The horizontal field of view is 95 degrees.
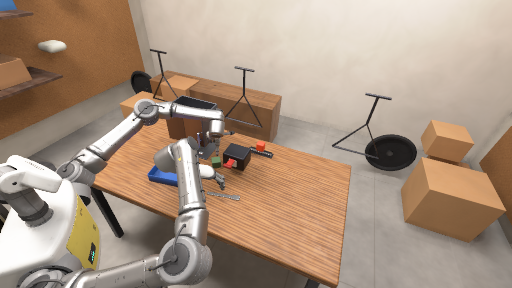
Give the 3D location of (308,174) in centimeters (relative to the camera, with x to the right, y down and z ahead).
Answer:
(33.0, 19.2, 148.5)

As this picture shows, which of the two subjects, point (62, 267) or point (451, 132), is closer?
point (62, 267)

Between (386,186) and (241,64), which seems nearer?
(386,186)

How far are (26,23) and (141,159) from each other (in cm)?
188.3

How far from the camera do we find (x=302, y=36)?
2.73m

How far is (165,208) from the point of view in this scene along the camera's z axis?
1.23m

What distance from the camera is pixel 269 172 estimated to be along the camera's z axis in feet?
4.86

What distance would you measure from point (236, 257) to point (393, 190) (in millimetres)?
1716

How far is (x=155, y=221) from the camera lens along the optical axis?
199.4 centimetres

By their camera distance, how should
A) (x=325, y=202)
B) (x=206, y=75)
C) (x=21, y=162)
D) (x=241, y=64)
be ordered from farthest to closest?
1. (x=206, y=75)
2. (x=241, y=64)
3. (x=325, y=202)
4. (x=21, y=162)

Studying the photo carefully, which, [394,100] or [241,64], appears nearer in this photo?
[394,100]

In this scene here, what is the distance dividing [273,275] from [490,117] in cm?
277.3

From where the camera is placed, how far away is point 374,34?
2.46 meters

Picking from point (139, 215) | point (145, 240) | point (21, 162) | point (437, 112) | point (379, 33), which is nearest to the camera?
point (21, 162)

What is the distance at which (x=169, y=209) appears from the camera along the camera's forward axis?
1231mm

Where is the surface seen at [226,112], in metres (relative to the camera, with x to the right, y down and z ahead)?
(-0.341, -0.364, 2.730)

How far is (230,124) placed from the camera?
2.81 metres

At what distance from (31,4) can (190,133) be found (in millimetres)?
2121

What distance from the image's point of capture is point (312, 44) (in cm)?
274.4

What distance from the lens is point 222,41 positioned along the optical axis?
10.294 ft

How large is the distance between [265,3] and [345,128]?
1842 millimetres

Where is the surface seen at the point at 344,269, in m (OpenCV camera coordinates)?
(0.662, 0.938, 1.765)

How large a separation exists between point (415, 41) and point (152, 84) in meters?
2.94
